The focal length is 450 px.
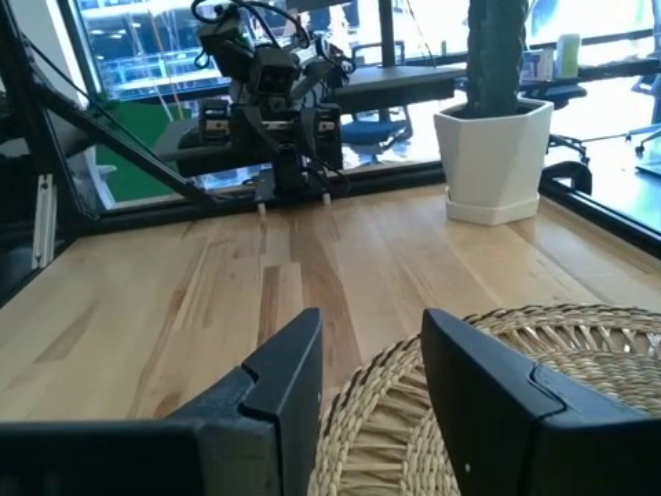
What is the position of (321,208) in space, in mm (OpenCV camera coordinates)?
(-13, -63, 719)

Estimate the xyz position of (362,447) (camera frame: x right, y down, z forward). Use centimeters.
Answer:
(2.1, 12.5, 27.9)

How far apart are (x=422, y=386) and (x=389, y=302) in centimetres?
12.5

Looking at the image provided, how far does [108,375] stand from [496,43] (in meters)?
0.530

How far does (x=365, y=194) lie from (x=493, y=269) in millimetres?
334

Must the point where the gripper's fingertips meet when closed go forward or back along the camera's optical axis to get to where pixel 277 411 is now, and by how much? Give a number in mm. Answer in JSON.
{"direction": "back", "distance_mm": 50}

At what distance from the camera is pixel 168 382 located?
36.9 cm

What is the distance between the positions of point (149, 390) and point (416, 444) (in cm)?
21.8

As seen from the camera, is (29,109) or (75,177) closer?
(29,109)

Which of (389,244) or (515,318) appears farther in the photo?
(389,244)

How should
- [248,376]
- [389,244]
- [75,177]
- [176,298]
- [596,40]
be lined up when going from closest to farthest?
[248,376], [176,298], [389,244], [75,177], [596,40]

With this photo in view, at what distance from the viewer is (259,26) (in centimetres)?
67.2

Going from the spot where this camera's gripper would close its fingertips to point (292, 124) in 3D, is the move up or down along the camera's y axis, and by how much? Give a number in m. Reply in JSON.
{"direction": "up", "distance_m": 0.179}

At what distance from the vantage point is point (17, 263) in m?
0.695

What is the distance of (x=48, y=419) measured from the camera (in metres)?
0.345

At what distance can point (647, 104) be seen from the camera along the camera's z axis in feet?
12.152

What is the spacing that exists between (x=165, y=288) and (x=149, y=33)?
300.5cm

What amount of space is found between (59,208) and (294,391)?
0.772 m

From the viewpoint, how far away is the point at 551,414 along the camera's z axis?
59mm

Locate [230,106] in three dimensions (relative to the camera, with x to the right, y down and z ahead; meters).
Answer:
(-0.122, -0.173, 0.551)

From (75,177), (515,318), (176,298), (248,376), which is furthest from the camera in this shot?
(75,177)

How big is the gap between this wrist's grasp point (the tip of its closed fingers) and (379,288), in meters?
0.360

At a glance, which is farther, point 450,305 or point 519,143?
point 519,143

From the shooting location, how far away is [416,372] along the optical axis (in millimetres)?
335

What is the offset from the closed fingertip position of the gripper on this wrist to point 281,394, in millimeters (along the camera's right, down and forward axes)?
(-19, 2, -45)

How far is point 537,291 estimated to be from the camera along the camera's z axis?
0.421 m

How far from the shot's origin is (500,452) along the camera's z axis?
6.8cm
